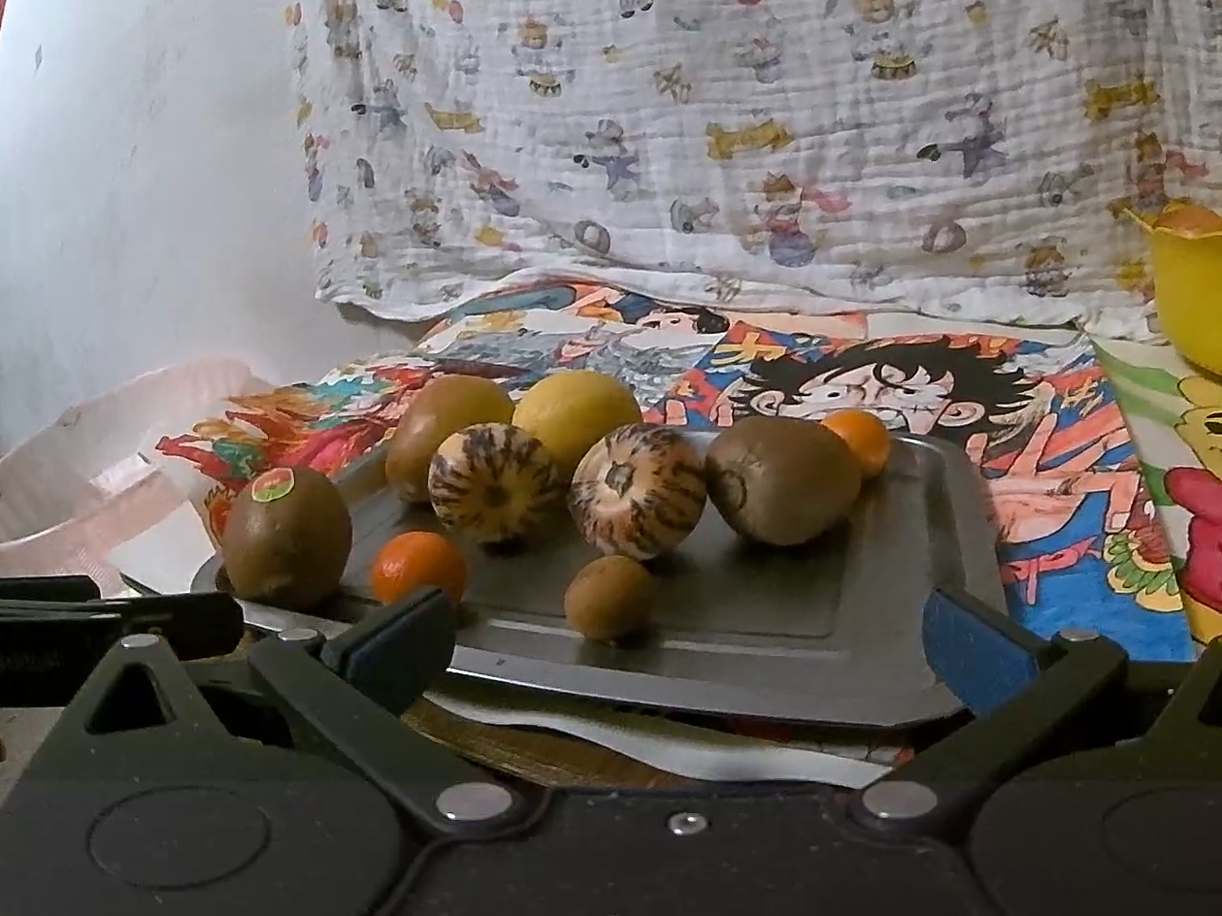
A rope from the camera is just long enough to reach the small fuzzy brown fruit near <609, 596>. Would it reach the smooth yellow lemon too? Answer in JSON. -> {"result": "no"}
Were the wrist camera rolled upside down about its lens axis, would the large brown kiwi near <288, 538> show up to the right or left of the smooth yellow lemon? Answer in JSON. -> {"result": "right"}
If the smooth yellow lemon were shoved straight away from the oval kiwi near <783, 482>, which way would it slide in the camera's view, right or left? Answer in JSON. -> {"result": "left"}
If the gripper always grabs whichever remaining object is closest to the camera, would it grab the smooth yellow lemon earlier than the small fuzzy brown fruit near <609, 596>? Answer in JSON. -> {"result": "no"}
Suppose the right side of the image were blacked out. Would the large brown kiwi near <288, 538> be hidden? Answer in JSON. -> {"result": "no"}
